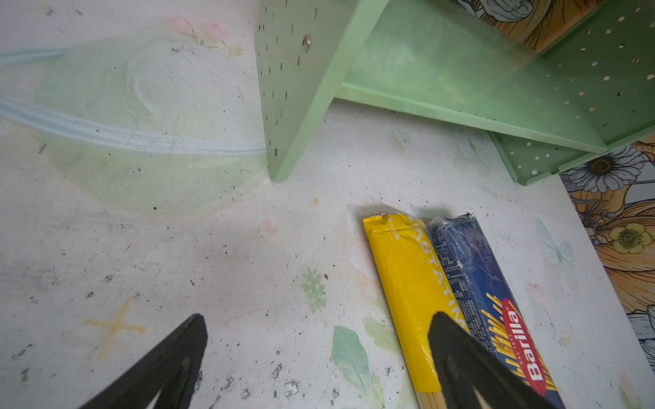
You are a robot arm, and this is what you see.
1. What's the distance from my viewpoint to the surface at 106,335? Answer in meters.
0.143 m
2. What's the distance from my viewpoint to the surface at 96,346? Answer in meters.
0.140 m
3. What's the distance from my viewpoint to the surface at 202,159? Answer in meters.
0.213 m
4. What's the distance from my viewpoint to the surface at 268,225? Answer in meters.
0.214 m
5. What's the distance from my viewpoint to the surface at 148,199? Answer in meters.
0.182 m
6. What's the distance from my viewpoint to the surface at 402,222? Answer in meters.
0.248 m
